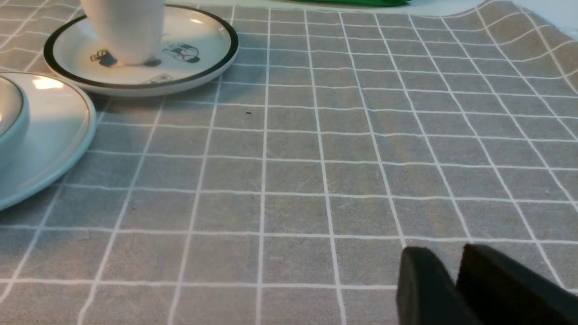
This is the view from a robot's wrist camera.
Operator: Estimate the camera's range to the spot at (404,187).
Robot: 331 millimeters
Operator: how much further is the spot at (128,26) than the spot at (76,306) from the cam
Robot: 148 millimeters
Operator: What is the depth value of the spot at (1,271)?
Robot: 250 millimeters
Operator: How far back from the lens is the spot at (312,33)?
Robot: 526 millimeters
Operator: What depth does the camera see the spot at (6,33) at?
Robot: 468 millimeters
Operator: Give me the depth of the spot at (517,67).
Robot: 496 millimeters
